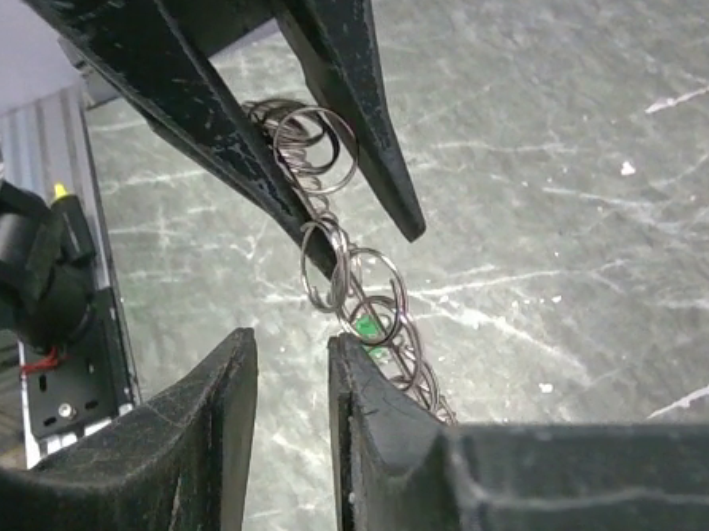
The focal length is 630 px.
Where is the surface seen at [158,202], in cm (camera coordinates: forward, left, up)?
(57.9, 18.5, 5.9)

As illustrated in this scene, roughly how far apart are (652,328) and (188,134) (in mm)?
409

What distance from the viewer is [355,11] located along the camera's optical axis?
0.14 m

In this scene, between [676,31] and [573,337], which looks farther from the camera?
[676,31]

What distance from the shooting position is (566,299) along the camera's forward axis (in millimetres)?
474

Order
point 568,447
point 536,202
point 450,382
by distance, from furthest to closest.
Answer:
point 536,202 > point 450,382 > point 568,447

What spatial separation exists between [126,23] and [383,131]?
2.57 inches

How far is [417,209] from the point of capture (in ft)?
0.57

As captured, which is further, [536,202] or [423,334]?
[536,202]

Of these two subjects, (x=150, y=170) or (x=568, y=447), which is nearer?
(x=568, y=447)

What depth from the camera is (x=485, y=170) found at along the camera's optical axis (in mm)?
543

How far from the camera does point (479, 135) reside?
1.850 feet

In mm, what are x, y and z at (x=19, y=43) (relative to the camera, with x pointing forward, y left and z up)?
(616, 343, 227)

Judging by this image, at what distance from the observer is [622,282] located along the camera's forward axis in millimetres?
475

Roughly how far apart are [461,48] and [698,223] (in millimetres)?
273

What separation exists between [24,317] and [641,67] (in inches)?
22.03

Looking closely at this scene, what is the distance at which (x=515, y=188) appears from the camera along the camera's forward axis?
0.53 meters

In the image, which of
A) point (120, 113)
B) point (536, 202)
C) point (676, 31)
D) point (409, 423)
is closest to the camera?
point (409, 423)

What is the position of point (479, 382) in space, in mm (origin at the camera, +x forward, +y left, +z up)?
(451, -88, -83)

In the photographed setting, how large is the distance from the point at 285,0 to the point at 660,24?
56.6 cm

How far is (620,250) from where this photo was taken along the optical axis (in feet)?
1.60

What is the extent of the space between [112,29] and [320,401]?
37.4 cm

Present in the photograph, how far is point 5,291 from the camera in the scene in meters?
0.41
